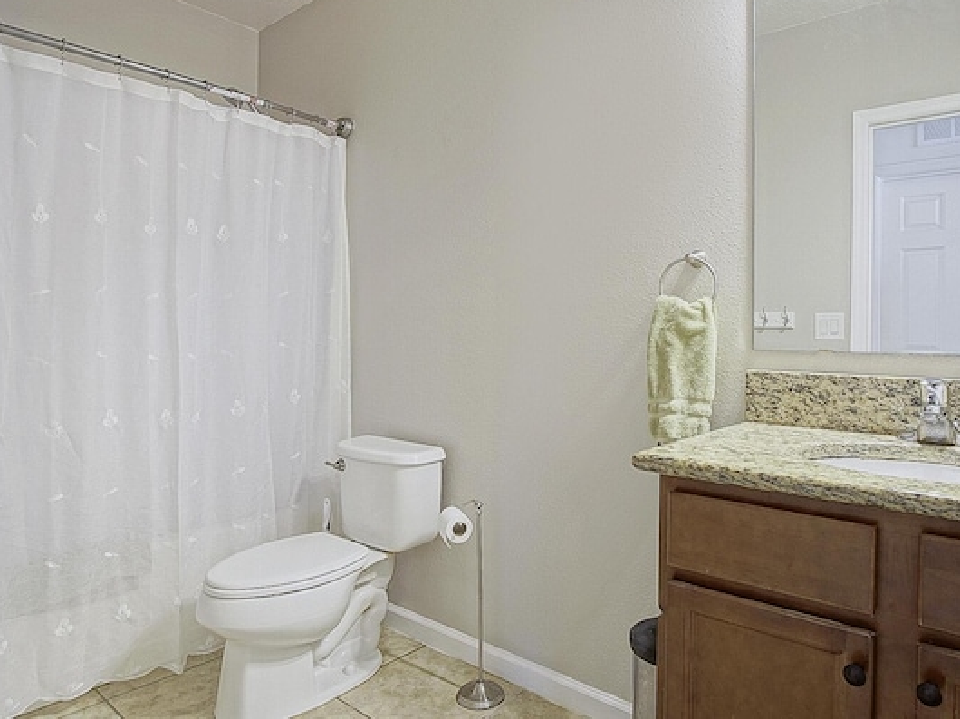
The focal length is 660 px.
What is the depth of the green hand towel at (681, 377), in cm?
161.0
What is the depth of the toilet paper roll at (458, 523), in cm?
209.6
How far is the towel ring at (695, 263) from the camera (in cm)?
171.1
